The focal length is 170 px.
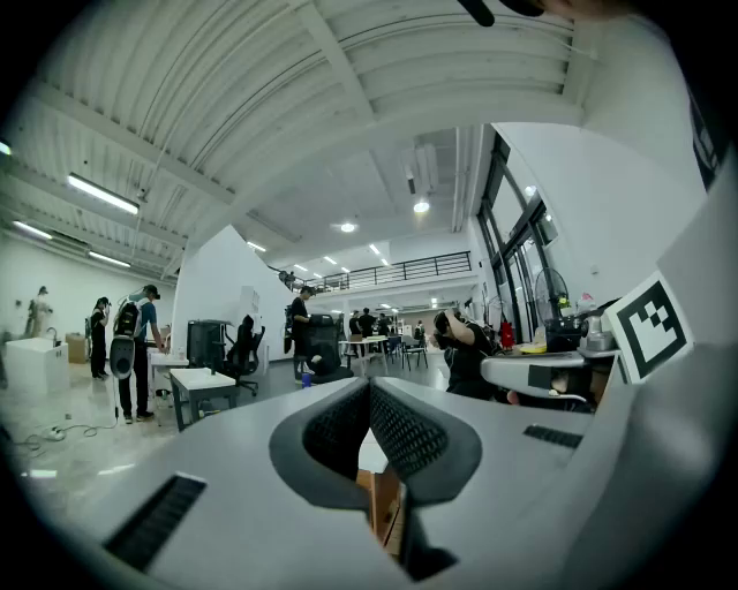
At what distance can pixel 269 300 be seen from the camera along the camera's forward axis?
4.772 meters

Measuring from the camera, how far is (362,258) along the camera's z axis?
859.7 cm

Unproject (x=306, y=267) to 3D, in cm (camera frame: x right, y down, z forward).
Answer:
(-343.5, -134.9, 958.1)

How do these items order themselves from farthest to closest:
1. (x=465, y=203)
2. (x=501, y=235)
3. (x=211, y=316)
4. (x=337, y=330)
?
(x=465, y=203) → (x=501, y=235) → (x=211, y=316) → (x=337, y=330)

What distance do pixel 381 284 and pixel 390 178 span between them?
4053 mm

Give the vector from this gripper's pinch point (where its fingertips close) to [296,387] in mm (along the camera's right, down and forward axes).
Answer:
(-1156, 1534, 2450)

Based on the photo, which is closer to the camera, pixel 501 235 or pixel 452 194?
pixel 501 235

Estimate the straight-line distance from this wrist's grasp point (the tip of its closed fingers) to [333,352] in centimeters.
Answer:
226.2

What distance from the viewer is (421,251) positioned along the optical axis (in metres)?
7.193

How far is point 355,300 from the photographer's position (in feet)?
25.074

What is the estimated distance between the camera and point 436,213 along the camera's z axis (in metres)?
6.646

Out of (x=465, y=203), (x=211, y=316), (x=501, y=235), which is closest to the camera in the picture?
(x=211, y=316)

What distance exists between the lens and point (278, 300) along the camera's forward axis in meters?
5.227

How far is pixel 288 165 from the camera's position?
1.366 m

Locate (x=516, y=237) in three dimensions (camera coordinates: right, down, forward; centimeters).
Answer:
(330.2, -119.1, 309.7)

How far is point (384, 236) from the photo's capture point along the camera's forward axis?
24.812 feet

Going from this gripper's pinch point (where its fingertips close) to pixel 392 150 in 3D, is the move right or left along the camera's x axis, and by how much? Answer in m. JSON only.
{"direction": "right", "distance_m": 0.754}

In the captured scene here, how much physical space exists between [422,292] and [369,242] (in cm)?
324.5

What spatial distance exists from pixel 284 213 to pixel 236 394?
6.942m

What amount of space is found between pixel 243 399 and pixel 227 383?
1.122m

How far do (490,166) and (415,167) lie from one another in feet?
6.892

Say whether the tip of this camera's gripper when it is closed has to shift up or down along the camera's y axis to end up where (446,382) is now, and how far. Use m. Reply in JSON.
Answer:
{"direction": "down", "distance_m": 1.429}

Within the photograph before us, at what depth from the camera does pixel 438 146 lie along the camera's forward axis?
3876 mm

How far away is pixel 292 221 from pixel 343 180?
318.3cm

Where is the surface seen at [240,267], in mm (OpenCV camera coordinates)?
(-3132, -590, 3781)

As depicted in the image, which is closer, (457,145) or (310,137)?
(310,137)
